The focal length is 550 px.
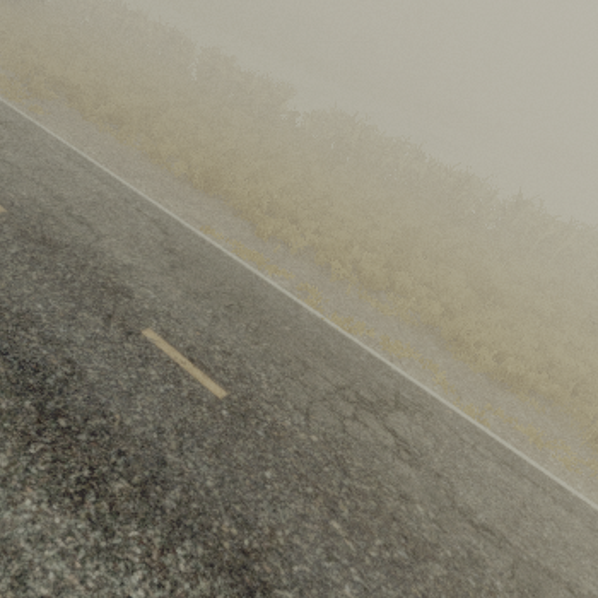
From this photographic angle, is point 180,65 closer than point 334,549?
No

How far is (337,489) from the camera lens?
21.1 feet

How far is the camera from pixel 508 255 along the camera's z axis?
1971 centimetres

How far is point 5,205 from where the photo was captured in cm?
866

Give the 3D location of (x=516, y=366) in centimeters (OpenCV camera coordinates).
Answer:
(419, 131, 1136)

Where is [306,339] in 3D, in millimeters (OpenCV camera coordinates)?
(81, 661, 9168)

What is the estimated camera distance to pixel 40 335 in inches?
254

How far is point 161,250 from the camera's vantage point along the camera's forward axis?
31.7 ft

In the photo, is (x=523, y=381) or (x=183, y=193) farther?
(x=183, y=193)

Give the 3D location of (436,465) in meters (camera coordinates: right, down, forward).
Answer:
(1.80, 2.24, 7.68)

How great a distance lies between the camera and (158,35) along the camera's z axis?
26604 mm

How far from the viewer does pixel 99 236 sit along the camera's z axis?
9.12 m

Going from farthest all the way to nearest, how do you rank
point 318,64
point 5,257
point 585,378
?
1. point 318,64
2. point 585,378
3. point 5,257

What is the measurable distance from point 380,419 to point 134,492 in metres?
3.94

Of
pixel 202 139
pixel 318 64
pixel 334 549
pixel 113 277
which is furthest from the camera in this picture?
pixel 318 64

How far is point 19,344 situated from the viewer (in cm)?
619

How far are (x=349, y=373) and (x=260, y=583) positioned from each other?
4.20m

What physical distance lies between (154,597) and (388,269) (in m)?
10.8

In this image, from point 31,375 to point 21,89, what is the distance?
1259cm

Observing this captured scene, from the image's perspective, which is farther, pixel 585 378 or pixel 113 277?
pixel 585 378

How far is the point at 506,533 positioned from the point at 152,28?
27.3m

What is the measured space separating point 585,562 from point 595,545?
541 millimetres
